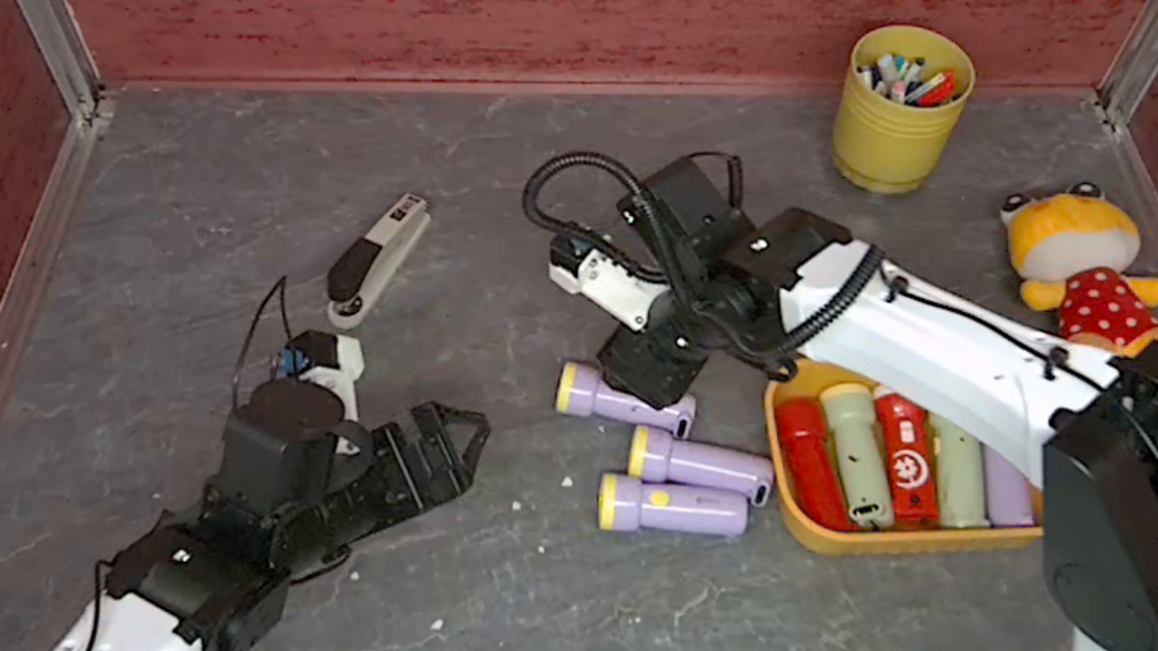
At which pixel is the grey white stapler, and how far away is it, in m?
(399, 231), 1.067 m
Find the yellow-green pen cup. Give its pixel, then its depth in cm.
(902, 98), 105.0 cm
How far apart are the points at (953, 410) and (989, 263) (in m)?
0.580
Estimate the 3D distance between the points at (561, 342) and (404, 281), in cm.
16.8
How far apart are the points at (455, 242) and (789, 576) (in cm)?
44.9
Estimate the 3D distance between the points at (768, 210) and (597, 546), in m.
0.405
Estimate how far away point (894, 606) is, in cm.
87.6
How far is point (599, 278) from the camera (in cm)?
82.9
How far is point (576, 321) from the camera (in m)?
1.045
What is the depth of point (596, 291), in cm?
82.7
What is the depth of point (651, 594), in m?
0.879
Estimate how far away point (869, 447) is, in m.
0.925
